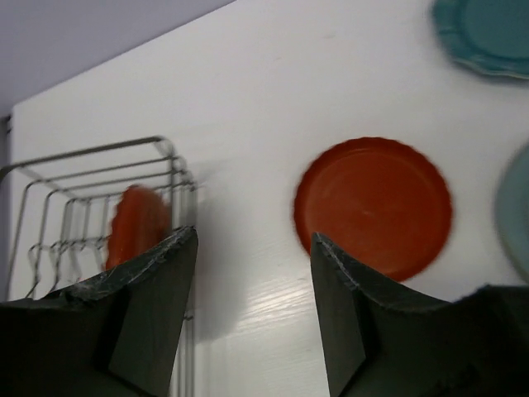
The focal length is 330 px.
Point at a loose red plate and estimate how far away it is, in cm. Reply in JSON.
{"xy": [373, 207], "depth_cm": 37.9}
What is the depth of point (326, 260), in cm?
10.7
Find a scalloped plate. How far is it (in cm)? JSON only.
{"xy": [488, 33], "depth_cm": 39.8}
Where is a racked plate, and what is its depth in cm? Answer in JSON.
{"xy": [136, 223], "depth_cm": 28.1}
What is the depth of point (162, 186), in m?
0.458
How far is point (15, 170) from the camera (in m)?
0.552
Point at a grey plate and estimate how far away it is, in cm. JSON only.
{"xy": [517, 211], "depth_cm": 32.8}
